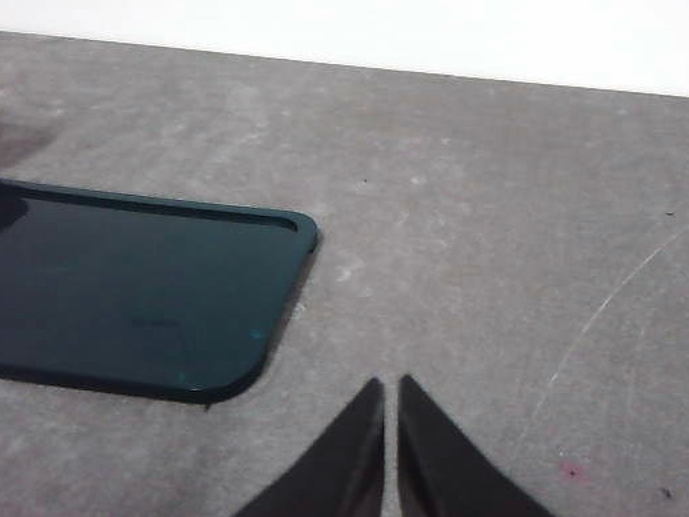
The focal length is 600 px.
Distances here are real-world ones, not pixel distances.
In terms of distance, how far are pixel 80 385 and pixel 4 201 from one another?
0.194 meters

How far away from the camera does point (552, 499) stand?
233 millimetres

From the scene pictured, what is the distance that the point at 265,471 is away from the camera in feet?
0.802

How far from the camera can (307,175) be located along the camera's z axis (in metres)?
0.464

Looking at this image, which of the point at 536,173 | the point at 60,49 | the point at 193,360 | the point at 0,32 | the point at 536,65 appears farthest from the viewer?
the point at 0,32

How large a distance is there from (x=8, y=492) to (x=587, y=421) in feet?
0.779

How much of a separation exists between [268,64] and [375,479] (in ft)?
2.144

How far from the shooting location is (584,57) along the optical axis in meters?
0.648

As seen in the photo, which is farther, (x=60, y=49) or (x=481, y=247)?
(x=60, y=49)

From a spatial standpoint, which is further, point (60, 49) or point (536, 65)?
point (60, 49)

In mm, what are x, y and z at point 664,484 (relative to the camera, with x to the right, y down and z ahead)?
(130, 92, 238)

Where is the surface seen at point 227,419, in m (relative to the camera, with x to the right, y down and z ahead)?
(-0.051, 0.070, 0.267)

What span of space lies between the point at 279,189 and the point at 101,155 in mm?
149

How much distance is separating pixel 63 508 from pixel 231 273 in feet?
0.492

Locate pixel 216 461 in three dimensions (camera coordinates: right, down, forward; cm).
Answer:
(-5.1, 8.2, 24.8)

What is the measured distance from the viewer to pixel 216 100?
0.592 m

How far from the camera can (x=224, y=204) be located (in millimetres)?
411

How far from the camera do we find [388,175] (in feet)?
1.534

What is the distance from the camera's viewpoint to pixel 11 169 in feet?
1.510

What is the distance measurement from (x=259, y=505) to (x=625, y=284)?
1.080 feet

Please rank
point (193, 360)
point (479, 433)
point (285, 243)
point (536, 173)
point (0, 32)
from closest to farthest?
point (479, 433), point (193, 360), point (285, 243), point (536, 173), point (0, 32)

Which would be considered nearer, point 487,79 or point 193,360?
point 193,360

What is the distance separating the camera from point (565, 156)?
50.6 cm
